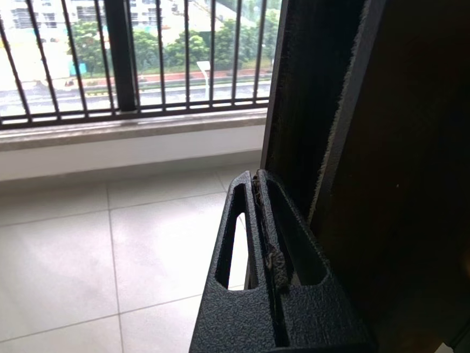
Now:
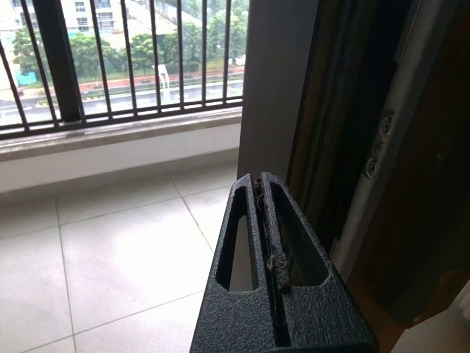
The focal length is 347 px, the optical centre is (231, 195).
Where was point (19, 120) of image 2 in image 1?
[80, 107]
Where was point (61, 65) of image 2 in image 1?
[123, 57]
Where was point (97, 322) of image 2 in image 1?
[141, 304]
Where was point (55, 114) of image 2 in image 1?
[113, 103]
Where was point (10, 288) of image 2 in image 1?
[63, 264]
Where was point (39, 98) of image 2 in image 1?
[99, 87]
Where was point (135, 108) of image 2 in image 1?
[187, 102]
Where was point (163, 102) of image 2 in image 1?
[215, 97]
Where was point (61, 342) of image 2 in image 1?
[108, 319]
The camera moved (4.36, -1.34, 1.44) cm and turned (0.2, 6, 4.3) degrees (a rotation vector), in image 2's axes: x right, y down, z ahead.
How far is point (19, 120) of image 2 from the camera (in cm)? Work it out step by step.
In image 1: (80, 107)
Lens distortion: small
With the camera's turn undone = (80, 107) rotated by (-0.2, -6, -4.3) degrees = (28, 117)
Shift in x = 28 - 19 = 9 px, too small to triangulate
Estimated depth ≈ 171.5 cm
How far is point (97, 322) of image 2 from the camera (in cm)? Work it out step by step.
In image 1: (141, 304)
Lens distortion: small
With the camera's turn undone = (141, 304) rotated by (-0.2, -6, -4.3) degrees = (110, 317)
Shift in x = 110 - 97 = 13 px
Pixels from centre = 110 - 231 = -121 px
Depth = (focal length × move right - pixels from centre × move ahead) / shift = (347 × 4.36 - (-121) × 1.44) / 13 = (1512.92 - (-174.24)) / 13 = 1687.16 / 13 = 129.8 cm
